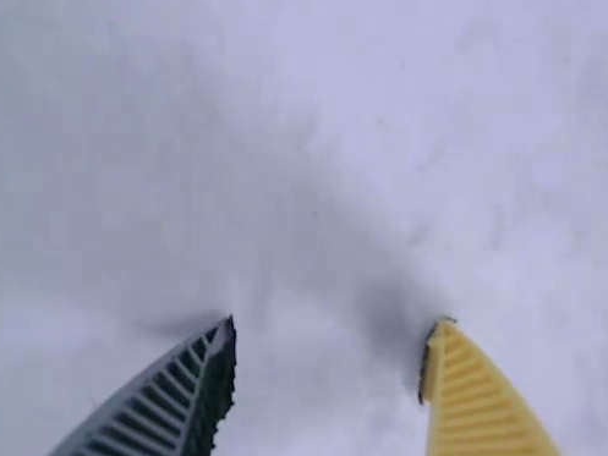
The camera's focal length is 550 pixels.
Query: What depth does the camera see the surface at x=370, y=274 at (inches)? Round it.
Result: 5 in
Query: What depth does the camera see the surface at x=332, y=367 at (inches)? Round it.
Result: 5 in
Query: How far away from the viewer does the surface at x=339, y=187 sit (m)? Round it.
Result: 0.12 m
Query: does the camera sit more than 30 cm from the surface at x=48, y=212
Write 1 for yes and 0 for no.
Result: 0
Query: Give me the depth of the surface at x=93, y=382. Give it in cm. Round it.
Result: 13 cm
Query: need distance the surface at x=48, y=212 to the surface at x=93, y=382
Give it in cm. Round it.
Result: 4 cm
